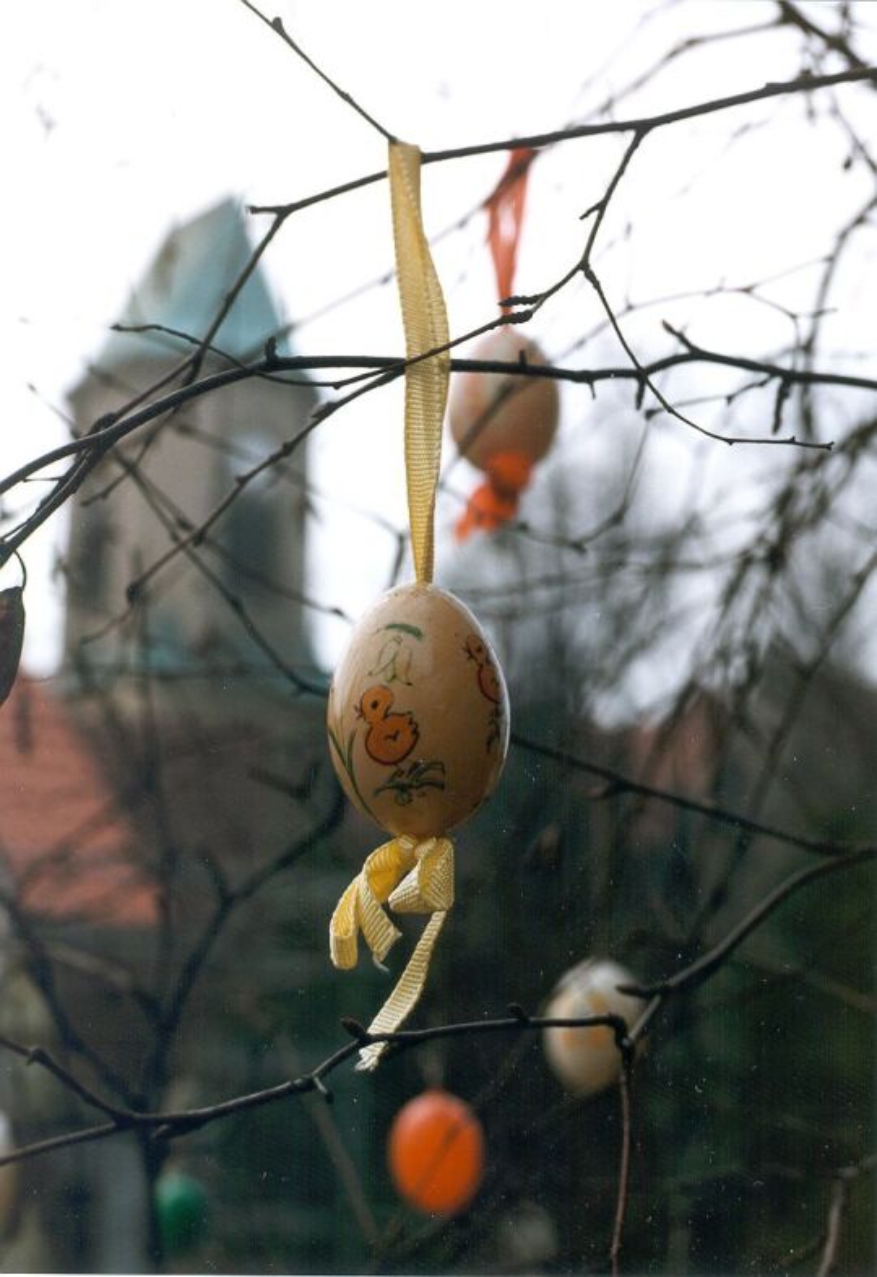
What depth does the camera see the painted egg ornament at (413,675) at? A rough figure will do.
50 centimeters
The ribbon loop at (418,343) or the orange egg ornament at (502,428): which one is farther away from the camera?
The orange egg ornament
